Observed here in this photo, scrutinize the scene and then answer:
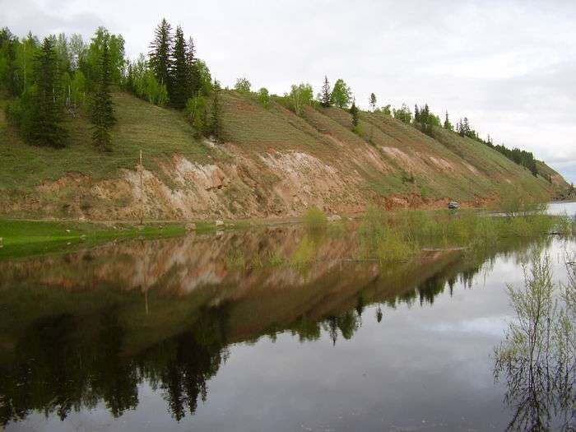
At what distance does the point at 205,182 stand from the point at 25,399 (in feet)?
172

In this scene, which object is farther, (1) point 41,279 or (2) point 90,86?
(2) point 90,86

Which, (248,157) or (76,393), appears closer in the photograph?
(76,393)

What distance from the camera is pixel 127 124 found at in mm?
67875

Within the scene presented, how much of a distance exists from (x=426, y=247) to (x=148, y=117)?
175 ft

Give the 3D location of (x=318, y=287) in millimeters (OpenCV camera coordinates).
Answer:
(1414, 3280, 21297)

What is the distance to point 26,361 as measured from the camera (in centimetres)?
1214

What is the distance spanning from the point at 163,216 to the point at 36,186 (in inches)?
519

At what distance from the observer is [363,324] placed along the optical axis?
1588 cm

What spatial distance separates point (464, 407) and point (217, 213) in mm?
50940

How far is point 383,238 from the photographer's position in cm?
3028

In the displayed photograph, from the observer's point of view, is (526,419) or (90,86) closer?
(526,419)

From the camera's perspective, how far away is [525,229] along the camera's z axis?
1665 inches

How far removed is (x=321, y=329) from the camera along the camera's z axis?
50.3 ft

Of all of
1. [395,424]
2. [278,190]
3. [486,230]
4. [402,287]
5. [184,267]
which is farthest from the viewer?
[278,190]

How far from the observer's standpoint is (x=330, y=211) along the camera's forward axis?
70250 mm

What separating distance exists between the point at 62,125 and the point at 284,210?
1265 inches

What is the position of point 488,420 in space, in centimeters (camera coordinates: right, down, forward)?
(398, 405, 923)

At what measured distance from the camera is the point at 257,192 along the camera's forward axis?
66.3 meters

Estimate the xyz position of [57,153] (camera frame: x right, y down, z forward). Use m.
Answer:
(-27.48, -7.45, 55.34)

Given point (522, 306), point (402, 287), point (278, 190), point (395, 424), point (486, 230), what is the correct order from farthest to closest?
point (278, 190) → point (486, 230) → point (402, 287) → point (522, 306) → point (395, 424)

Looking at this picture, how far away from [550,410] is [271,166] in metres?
63.6

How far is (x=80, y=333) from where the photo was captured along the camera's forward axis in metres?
14.7
